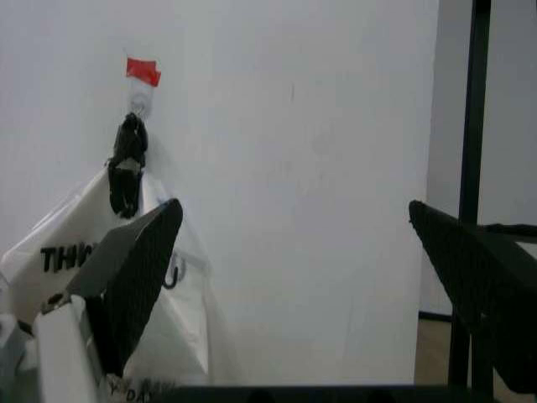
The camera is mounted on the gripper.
Need to know how long the single tape strip seen at column 143, row 70 is before moving on. Report lengths in cm.
6.1
